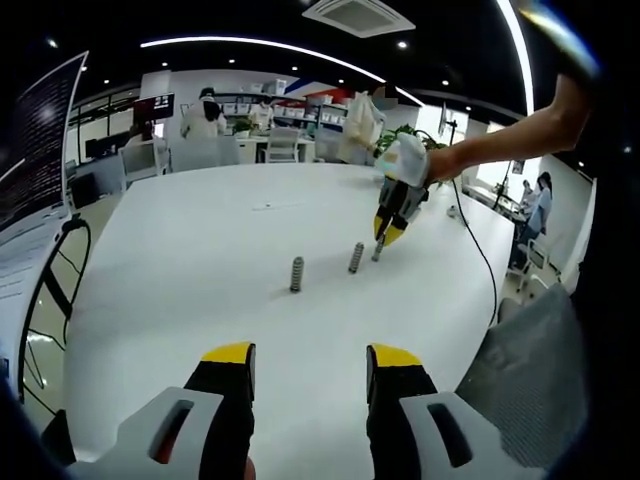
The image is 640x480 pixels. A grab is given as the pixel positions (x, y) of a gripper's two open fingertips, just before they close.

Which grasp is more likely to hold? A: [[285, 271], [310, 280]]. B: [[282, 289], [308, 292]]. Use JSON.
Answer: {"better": "A", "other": "misses"}

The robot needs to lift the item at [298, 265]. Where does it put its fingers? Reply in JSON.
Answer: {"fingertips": [[285, 275], [309, 277]]}

